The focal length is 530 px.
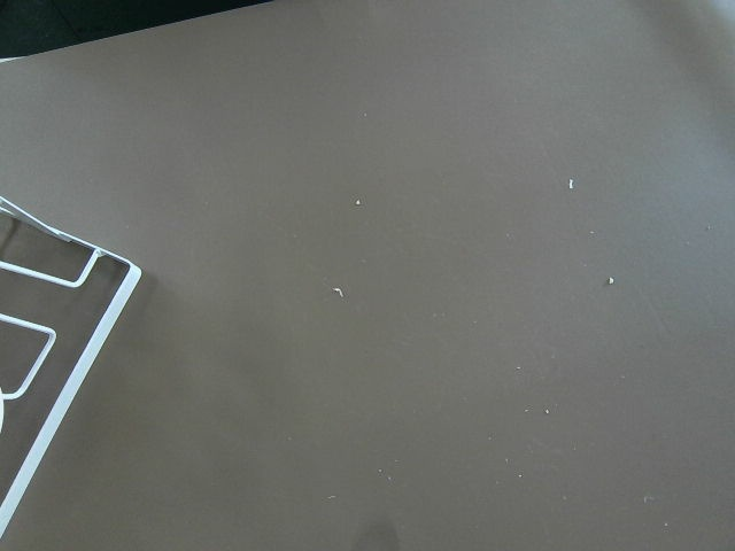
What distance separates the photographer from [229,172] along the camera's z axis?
370 millimetres

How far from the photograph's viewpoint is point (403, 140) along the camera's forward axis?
37.7 centimetres

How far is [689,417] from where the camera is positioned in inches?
12.93

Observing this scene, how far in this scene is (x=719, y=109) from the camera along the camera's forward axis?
38.7 centimetres

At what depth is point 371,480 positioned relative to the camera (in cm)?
31.7

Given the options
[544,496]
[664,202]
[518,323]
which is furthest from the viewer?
[664,202]

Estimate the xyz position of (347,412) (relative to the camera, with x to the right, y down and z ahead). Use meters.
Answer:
(-0.013, 0.082, 0.327)

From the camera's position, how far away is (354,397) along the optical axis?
1.082 feet

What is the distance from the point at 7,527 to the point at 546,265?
0.364 m

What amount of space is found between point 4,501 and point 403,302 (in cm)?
26.5

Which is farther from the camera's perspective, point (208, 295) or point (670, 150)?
point (670, 150)

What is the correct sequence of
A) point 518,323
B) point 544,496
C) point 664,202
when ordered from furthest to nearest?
point 664,202 → point 518,323 → point 544,496

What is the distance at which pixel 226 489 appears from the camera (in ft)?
1.034

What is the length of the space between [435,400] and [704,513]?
170 millimetres

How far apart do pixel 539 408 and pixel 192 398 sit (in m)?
0.213

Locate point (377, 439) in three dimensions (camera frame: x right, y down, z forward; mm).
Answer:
(6, 97, 323)

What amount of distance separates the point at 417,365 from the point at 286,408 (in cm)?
8.5

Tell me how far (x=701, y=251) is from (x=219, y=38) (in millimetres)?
373

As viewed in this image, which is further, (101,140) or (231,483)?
(101,140)

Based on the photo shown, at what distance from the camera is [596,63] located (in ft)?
1.298

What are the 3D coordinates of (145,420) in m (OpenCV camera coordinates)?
(-0.136, 0.087, 0.325)

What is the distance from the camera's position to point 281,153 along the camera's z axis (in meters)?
0.374

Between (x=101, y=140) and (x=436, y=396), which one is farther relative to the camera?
(x=101, y=140)
